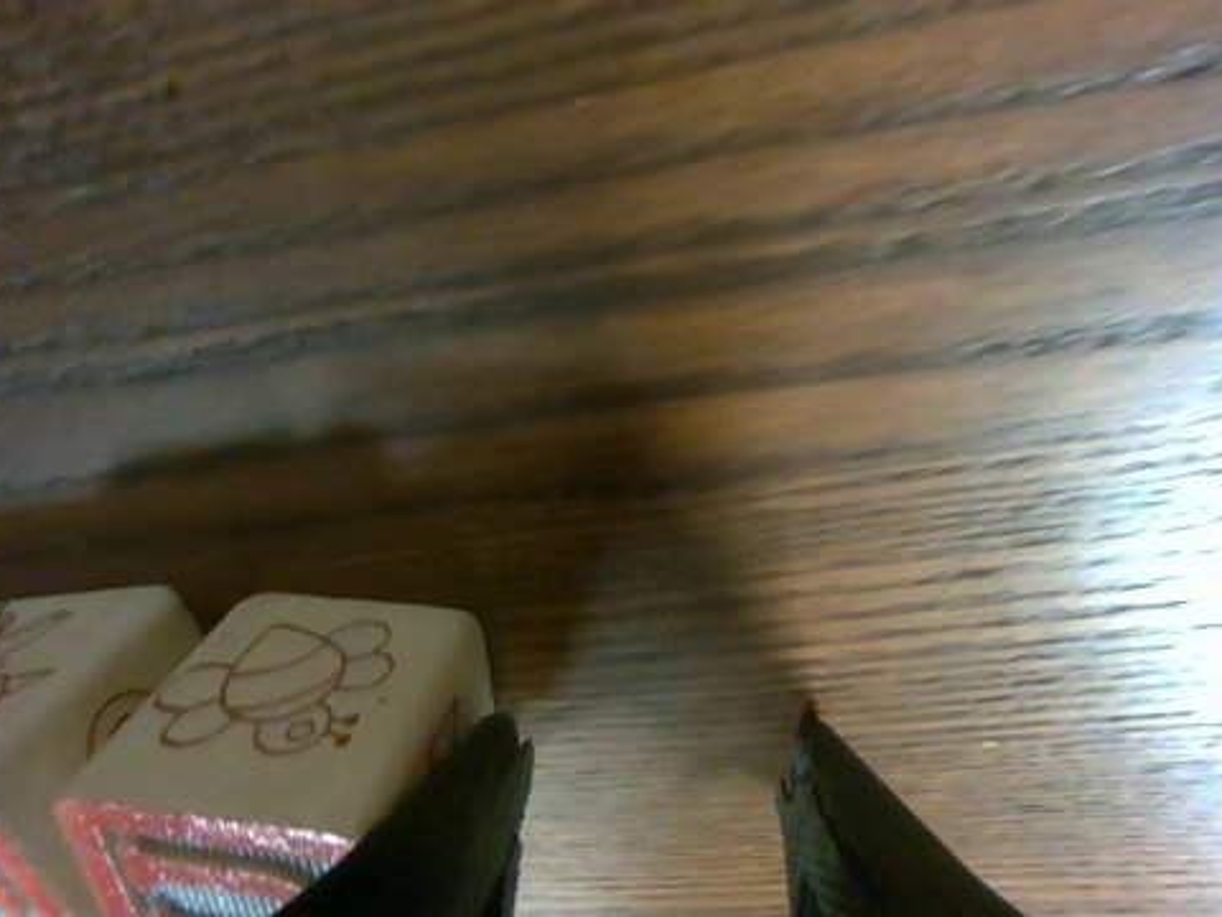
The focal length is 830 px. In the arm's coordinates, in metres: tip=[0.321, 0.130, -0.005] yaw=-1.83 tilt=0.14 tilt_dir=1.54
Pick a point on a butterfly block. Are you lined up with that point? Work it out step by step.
Butterfly block: pixel (319, 701)
Where the gripper would land: (654, 725)
Error right in the picture: about -0.031 m
Error up in the picture: about 0.016 m
Picture right, in the arm's axes = (cos(yaw), sin(yaw)) = (cos(-1.83), sin(-1.83)) = (-0.256, -0.967)
Picture up, in the arm's axes = (-sin(yaw), cos(yaw)) = (0.967, -0.256)
Move = error right * picture right + error up * picture up = -0.031 * (-0.256, -0.967) + 0.016 * (0.967, -0.256) = (0.023, 0.026) m
New position = tip + move = (0.321, 0.130) + (0.023, 0.026) = (0.344, 0.156) m
Distance to move = sqrt(0.023^2 + 0.026^2) = 0.035 m
Lined up (within 0.02 m)? 0.035 >= 0.02, so no
